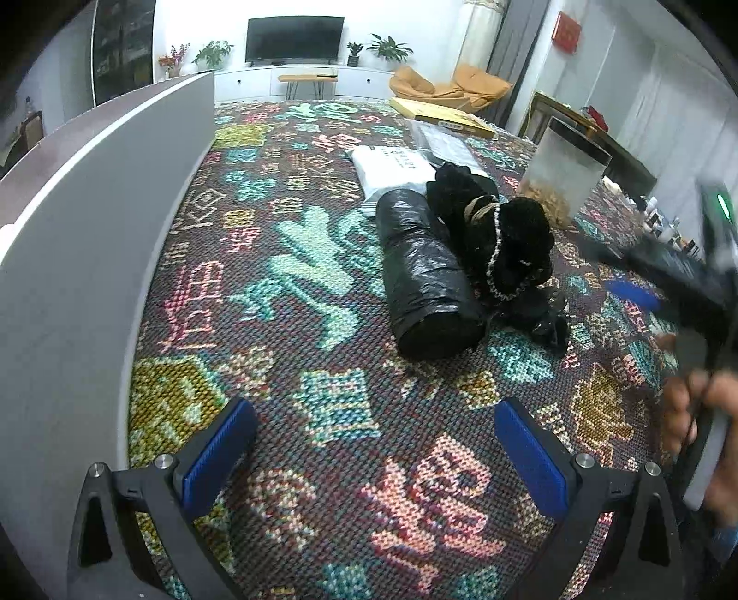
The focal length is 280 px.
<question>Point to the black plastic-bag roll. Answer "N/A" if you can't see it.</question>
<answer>x=426, y=277</answer>
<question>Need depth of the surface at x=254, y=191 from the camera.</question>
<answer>8.2 inches</answer>
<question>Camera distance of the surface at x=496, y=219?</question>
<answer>5.3 inches</answer>
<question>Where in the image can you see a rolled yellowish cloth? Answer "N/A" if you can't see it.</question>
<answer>N/A</answer>
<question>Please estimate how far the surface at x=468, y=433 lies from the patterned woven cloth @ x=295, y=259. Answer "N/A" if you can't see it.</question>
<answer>5.5 inches</answer>
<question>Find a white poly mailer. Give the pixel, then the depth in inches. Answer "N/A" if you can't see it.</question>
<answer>x=391, y=165, 8.7 inches</answer>
